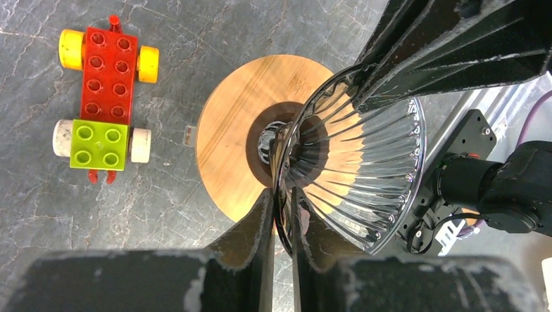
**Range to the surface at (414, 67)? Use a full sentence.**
Seen from the camera, the surface at (414, 67) lies at a depth of 12.9cm.

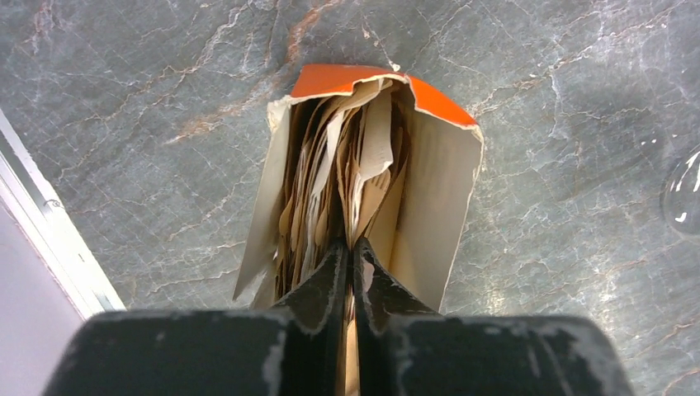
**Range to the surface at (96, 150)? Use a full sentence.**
Seen from the camera, the surface at (96, 150) lies at a depth of 22.1cm.

